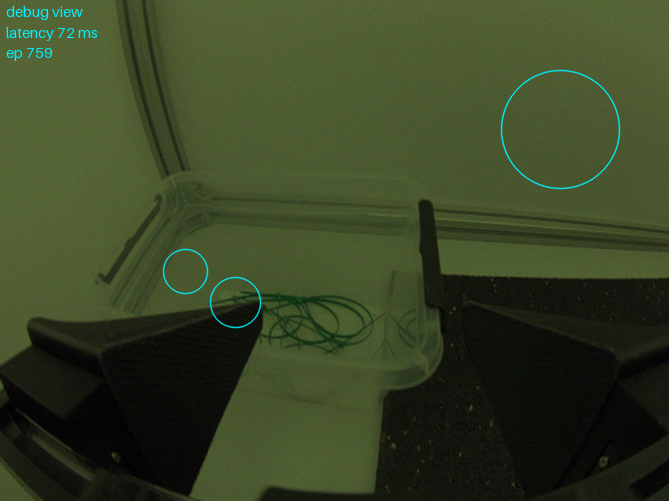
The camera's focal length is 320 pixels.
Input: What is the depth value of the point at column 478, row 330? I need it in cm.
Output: 9.2cm
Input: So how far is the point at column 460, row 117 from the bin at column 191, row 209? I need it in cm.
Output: 36.6cm
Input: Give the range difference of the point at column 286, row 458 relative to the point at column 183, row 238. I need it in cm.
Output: -9.8cm
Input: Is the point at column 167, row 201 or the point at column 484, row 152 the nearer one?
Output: the point at column 167, row 201
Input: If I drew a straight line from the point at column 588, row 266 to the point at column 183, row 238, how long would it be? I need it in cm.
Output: 60.9cm
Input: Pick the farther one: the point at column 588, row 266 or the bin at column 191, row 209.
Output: the point at column 588, row 266
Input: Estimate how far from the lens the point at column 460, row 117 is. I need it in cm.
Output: 37.7cm
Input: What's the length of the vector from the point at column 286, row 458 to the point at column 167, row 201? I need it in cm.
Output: 30.1cm
